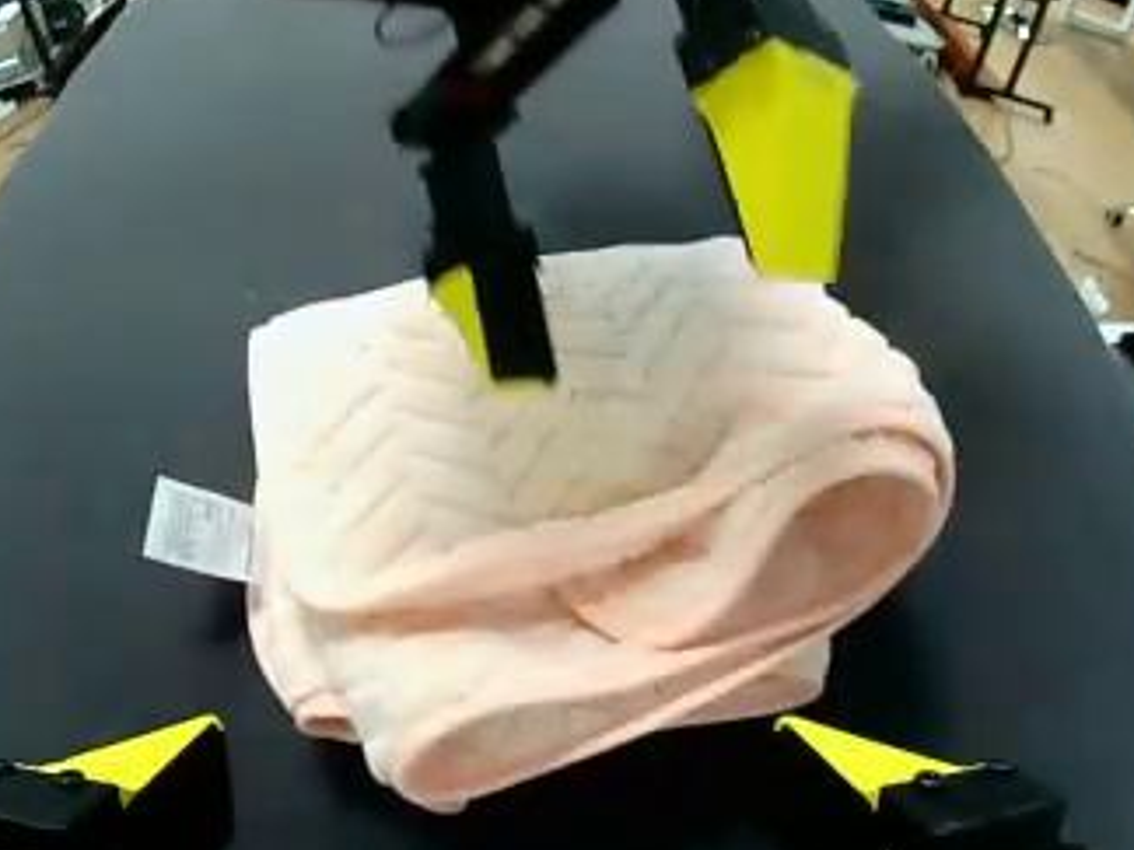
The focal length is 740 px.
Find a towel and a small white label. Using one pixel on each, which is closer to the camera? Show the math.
Towel: at (565, 515), depth ≈ 19.4 cm
Small white label: at (194, 529), depth ≈ 24.0 cm
Depths: 19.4 < 24.0
Answer: towel
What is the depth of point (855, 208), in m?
0.353
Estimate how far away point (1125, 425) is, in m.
0.277
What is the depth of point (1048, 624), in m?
0.231
